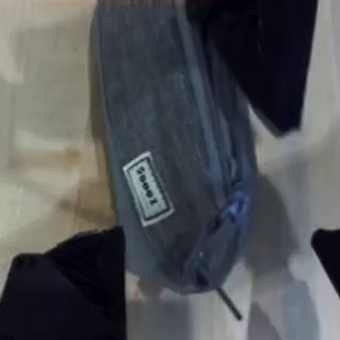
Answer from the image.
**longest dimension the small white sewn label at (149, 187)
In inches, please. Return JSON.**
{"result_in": 1.4}

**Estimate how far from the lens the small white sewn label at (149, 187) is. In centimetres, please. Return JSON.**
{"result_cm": 21.8}

